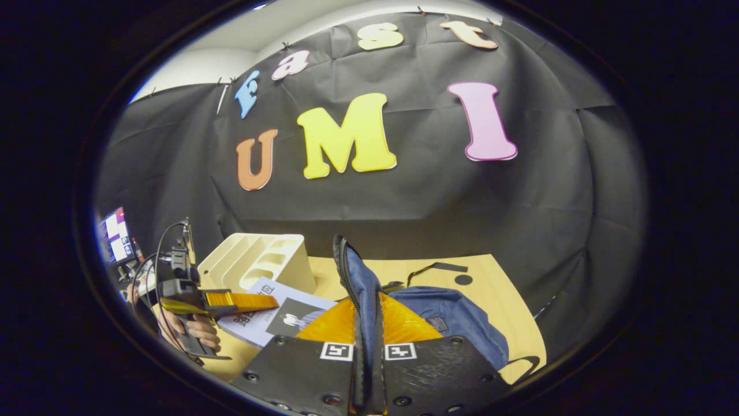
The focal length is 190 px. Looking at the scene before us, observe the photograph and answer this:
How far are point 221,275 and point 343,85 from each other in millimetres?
845

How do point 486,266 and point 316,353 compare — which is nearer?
point 316,353

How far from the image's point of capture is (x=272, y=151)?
69.6 cm

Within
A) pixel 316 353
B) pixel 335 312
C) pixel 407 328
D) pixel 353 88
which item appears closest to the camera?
pixel 316 353

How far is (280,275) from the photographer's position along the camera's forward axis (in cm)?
36.4

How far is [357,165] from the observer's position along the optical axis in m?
0.591

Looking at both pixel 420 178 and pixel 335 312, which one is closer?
pixel 335 312

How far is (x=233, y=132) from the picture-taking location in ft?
2.494

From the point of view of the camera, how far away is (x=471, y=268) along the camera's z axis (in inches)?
21.21

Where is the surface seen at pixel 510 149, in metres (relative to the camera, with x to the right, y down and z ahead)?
(0.397, -0.238, 0.373)

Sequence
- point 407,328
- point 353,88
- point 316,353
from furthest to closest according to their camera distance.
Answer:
1. point 353,88
2. point 407,328
3. point 316,353

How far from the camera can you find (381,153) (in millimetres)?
552

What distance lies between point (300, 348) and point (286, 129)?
84.2 cm

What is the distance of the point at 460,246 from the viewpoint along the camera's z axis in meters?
0.589

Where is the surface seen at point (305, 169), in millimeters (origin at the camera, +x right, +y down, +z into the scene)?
(-230, -241, 664)

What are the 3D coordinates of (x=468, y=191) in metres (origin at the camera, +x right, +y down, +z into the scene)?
(0.299, -0.112, 0.493)

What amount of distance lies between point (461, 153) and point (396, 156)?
0.193m

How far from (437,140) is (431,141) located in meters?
0.018

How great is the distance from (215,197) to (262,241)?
796mm

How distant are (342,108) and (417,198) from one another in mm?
446

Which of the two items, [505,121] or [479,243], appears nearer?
[505,121]

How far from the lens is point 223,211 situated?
916 mm

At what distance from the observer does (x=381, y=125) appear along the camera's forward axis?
0.523 m
